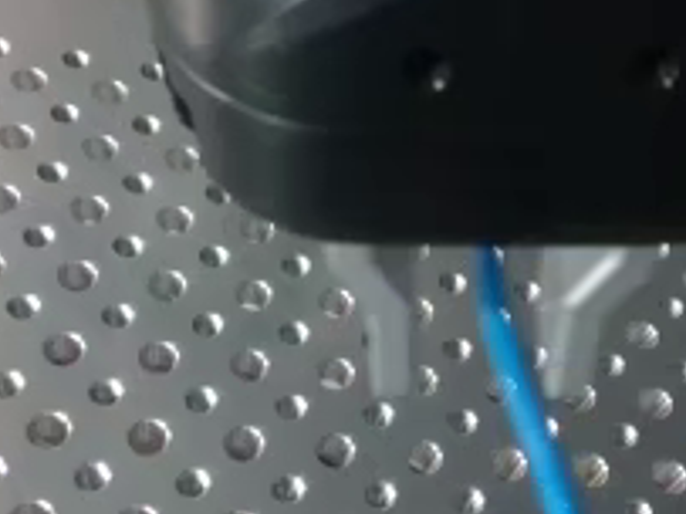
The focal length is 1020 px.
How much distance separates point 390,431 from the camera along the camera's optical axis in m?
0.23

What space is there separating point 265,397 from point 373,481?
0.03 meters

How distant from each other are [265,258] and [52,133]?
6.3cm

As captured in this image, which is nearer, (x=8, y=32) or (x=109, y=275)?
(x=109, y=275)

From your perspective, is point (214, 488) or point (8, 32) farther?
point (8, 32)

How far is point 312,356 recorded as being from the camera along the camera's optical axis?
237 mm

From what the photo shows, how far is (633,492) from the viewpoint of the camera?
0.23 metres

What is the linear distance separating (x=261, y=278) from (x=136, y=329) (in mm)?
32

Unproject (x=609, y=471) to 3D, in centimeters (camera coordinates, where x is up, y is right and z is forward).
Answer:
(-5.0, 6.2, 23.2)

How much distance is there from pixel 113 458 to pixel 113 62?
0.12 meters

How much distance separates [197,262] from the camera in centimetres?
24.8

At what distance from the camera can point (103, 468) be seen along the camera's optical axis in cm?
21.2

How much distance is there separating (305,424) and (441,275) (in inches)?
2.23

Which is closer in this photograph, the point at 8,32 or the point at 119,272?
the point at 119,272

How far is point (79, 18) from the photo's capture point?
291 mm

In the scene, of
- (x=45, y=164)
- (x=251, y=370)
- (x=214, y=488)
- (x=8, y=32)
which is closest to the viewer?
(x=214, y=488)

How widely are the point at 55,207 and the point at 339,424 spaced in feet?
0.28

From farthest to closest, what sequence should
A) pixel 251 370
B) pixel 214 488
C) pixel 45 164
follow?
pixel 45 164, pixel 251 370, pixel 214 488

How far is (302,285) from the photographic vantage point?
0.25 m

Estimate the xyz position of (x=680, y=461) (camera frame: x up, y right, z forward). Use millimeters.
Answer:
(-48, 80, 237)

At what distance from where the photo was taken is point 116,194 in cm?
25.6

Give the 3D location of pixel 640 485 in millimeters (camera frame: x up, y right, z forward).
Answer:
(-53, 69, 231)

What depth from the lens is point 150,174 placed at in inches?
10.33
